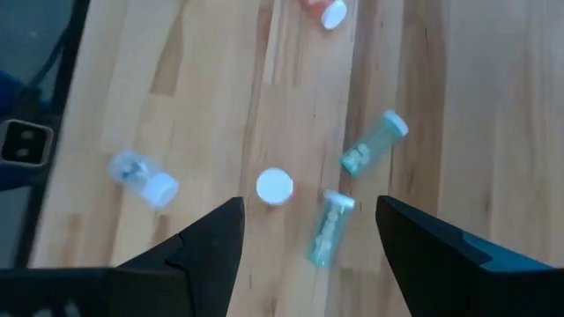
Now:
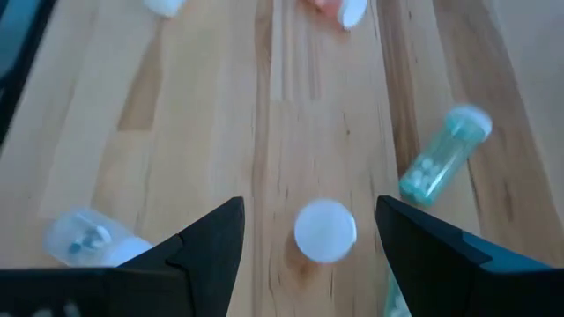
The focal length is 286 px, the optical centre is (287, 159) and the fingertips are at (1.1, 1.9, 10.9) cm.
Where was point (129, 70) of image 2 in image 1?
[158, 43]
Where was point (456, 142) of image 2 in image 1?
[383, 135]
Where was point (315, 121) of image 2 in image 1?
[293, 104]
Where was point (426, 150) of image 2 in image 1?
[366, 137]
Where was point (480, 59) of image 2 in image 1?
[425, 70]
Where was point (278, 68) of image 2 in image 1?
[272, 56]
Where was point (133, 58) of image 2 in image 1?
[161, 32]
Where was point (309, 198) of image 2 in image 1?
[279, 162]
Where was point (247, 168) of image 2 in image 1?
[240, 133]
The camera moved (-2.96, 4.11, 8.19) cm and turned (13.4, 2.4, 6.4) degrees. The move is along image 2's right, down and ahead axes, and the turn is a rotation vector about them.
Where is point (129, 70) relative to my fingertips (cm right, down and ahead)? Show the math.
Match in image 1: (158, 43)
Lens distortion: small
Corrected for the turn = (158, 43) rotated by (-13.4, -2.4, -6.4) degrees = (143, 129)
Parallax in y = 129 - 70 = 59 px
Pixels from centre = 129 - 159 = -30 px
Depth = (focal length × move down - pixels from centre × move ahead) / parallax = (286 × 4.11 - (-30) × 8.19) / 59 = (1175.46 - (-245.7)) / 59 = 1421.16 / 59 = 24.1 cm
Right of the camera = (x - centre x) × depth / focal length = (129 - 287) × 24.1 / 286 = -13.3 cm
Down from the camera = (y - centre y) × depth / focal length = (70 - 159) × 24.1 / 286 = -7.5 cm
Offset = (right, down, depth) - fingertips = (-13.3, -7.5, 24.1) - (1.1, 1.9, 10.9) = (-14.4, -9.4, 13.2) cm
Between the fingers? no
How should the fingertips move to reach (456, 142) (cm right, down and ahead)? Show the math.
Match in image 1: (383, 135)
Lens distortion: small
Corrected for the turn = (383, 135) rotated by (-13.4, -2.4, -6.4) degrees = (371, 192)
Parallax in x = 371 - 456 = -85 px
Pixels from centre = 371 - 287 = 84 px
Depth = (focal length × move right - pixels from centre × move ahead) / parallax = (286 × (-2.96) - 84 × 8.19) / (-85) = (-846.56 - 687.96) / (-85) = -1534.52 / (-85) = 18.1 cm
Right of the camera = (x - centre x) × depth / focal length = (456 - 287) × 18.1 / 286 = 10.7 cm
Down from the camera = (y - centre y) × depth / focal length = (142 - 159) × 18.1 / 286 = -1.1 cm
Offset = (right, down, depth) - fingertips = (10.7, -1.1, 18.1) - (1.1, 1.9, 10.9) = (9.6, -3.0, 7.2) cm
Between the fingers? no
